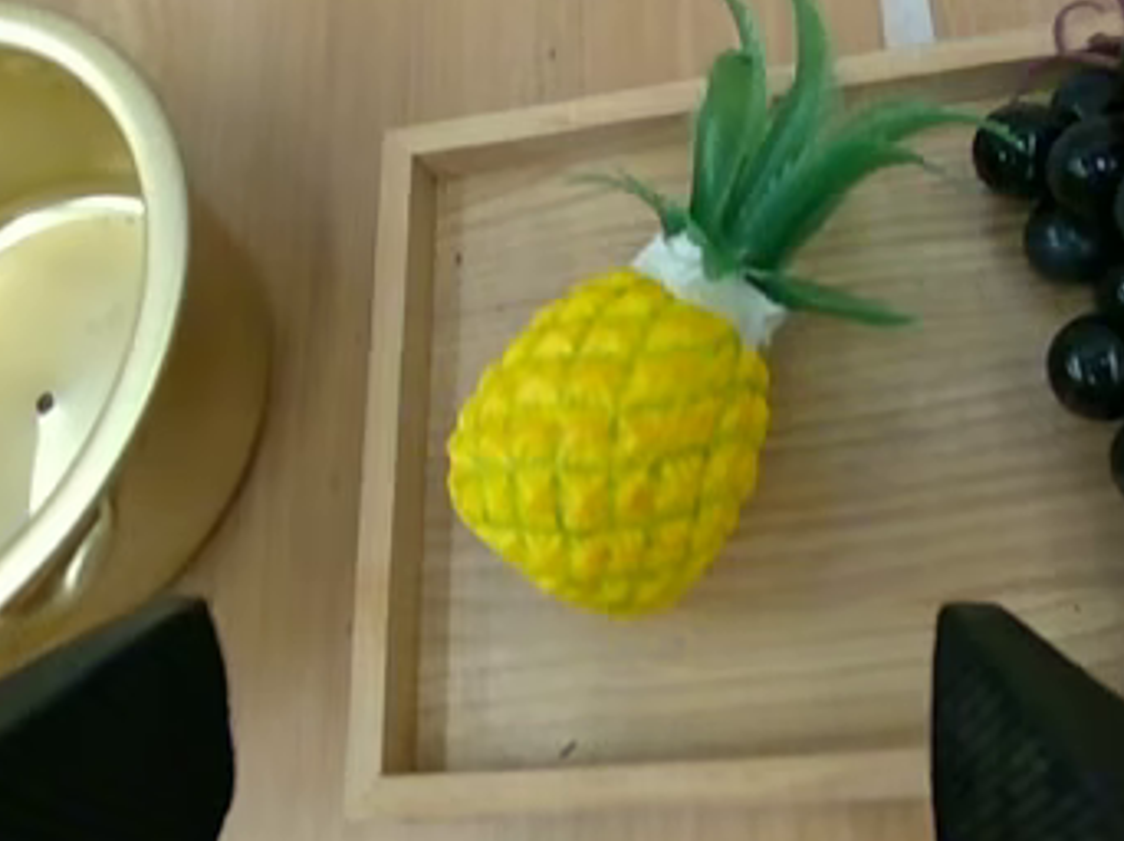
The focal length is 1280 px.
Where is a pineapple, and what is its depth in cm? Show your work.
Pixel: (606, 445)
Edge pixels: (551, 594), (834, 97)
Apparent size = sqrt((834 - 551)**2 + (594 - 97)**2) = 572 px
True size ~ 11.0 cm
Distance from the camera = focal length * true size / apparent size = 1280 * 11.0 / 572 = 24.6 cm
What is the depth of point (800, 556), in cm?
27.3
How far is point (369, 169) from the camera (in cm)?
34.6
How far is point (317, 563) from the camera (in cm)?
30.8
